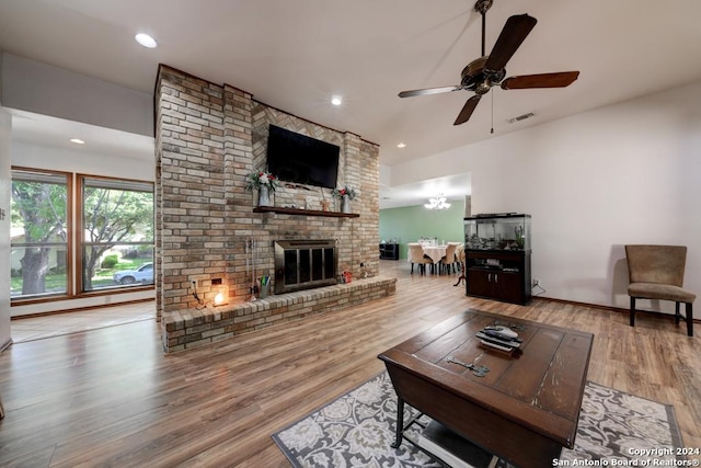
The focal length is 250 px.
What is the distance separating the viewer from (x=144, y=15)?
213 centimetres

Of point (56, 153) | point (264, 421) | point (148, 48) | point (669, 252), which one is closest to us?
point (264, 421)

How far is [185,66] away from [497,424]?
3.99m

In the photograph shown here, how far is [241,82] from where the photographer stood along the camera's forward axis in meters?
3.13

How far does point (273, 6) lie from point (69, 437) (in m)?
3.30

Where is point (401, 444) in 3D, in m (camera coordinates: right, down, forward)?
(0.29, 1.20, 1.43)

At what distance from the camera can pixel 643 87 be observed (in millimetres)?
3303

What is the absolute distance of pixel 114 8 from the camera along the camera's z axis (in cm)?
204

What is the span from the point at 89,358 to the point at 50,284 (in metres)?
2.81

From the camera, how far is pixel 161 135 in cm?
282

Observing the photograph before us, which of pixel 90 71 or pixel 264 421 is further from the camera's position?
pixel 90 71

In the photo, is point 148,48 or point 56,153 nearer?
point 148,48

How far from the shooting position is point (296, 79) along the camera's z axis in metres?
3.06

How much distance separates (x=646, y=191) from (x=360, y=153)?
4350 mm

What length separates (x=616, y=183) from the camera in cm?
379

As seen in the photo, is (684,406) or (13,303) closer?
(684,406)

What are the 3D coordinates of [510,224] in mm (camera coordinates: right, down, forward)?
(2801, -172, 4398)

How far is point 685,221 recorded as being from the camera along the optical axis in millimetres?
3322

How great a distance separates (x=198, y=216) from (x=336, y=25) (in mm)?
2470

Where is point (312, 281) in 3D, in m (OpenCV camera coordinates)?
(-0.61, 0.76, 4.04)

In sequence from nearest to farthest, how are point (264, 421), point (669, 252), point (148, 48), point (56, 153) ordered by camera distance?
1. point (264, 421)
2. point (148, 48)
3. point (669, 252)
4. point (56, 153)

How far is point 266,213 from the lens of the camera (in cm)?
354

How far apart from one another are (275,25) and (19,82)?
111 inches
